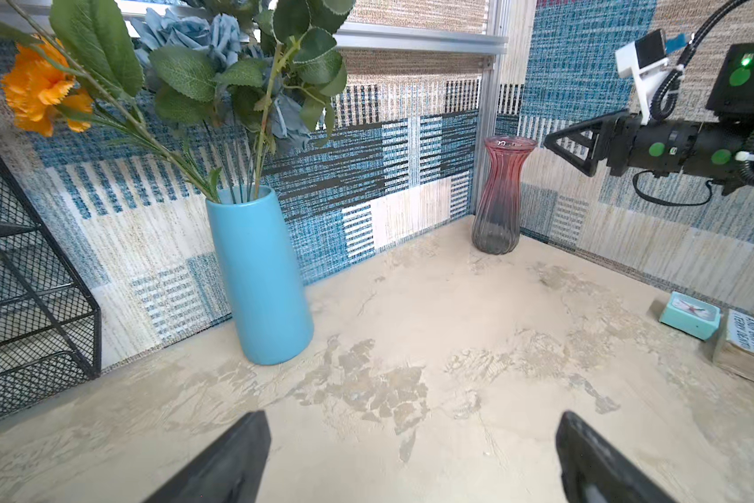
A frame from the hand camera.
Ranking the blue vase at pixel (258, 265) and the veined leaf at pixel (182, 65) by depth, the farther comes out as the blue vase.
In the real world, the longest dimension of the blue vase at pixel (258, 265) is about 20.7 cm.
